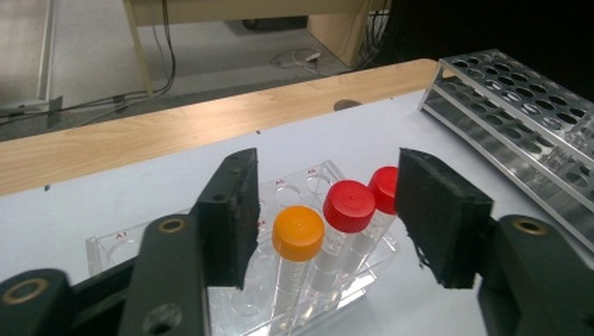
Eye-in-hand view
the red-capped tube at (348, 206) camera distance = 124 mm.
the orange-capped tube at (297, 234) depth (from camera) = 120 mm.
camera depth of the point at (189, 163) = 299 mm.
